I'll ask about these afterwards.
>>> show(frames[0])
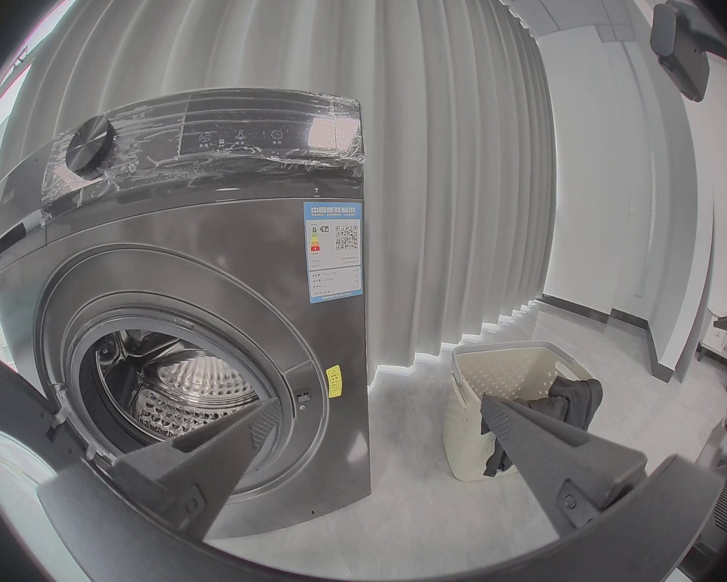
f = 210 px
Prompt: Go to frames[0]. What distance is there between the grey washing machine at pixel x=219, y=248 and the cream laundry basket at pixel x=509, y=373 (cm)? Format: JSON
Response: {"answer_cm": 81.1}

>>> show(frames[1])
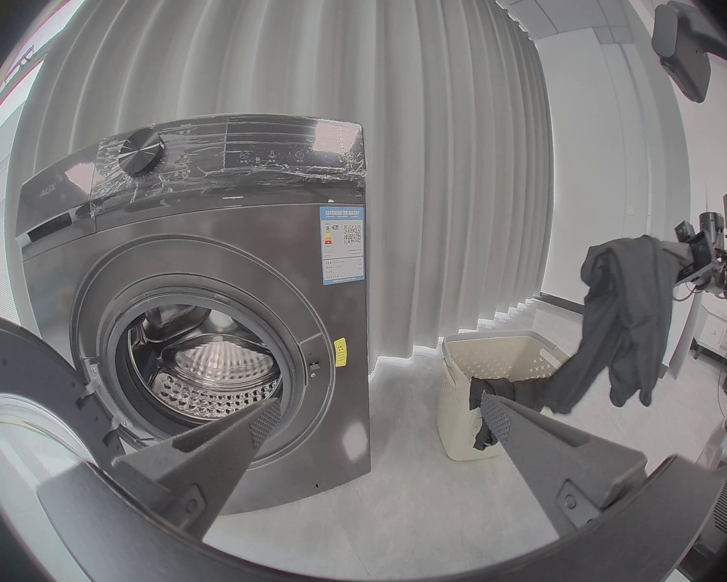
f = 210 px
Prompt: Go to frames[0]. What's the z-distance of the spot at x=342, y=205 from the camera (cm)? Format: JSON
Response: {"answer_cm": 22.3}

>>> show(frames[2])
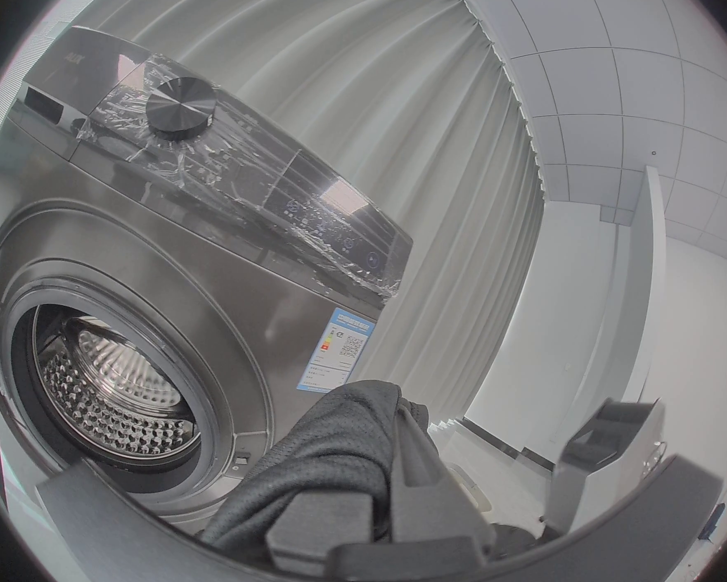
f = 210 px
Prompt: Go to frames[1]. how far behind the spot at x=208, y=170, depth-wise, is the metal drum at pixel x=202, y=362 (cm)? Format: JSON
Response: {"answer_cm": 30.4}

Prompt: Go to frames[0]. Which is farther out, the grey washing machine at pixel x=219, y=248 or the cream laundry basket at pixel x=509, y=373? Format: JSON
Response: {"answer": "cream laundry basket"}

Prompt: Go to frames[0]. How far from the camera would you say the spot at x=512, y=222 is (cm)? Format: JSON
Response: {"answer_cm": 113.7}

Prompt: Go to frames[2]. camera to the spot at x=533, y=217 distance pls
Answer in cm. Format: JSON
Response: {"answer_cm": 183.9}

